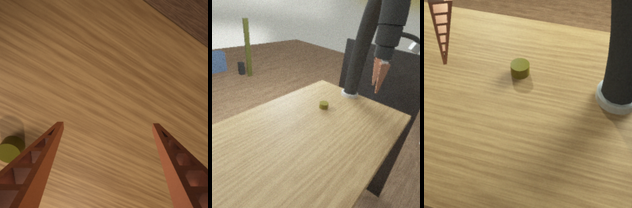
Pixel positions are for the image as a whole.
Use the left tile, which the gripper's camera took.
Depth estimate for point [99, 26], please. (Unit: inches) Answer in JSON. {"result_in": 12}
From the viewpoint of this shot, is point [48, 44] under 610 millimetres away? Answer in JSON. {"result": true}
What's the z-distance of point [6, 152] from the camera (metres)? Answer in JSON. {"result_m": 0.37}
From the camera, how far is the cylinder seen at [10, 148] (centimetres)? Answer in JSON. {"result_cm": 37}
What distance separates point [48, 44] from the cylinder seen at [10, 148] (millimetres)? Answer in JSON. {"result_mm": 197}
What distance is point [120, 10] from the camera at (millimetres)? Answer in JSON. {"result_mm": 301}
